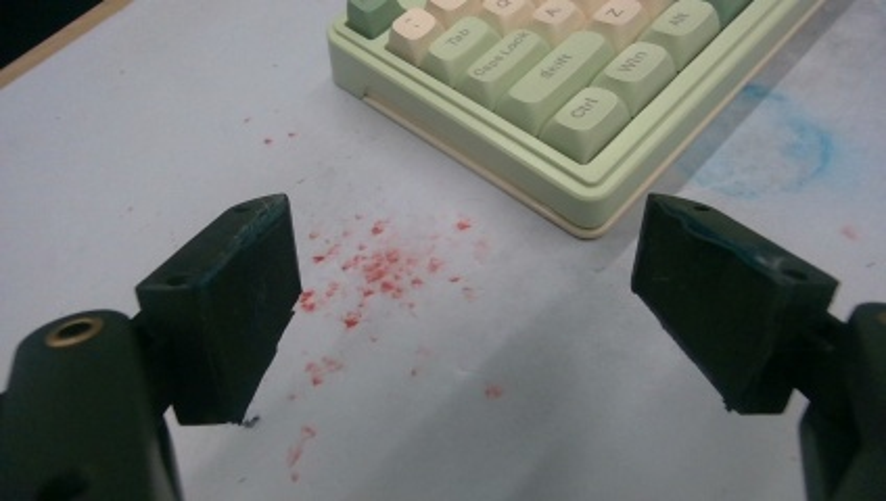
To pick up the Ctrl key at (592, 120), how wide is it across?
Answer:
The Ctrl key at (592, 120): about 22 millimeters.
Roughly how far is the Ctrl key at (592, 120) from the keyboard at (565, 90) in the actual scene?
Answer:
Close to 17 millimeters.
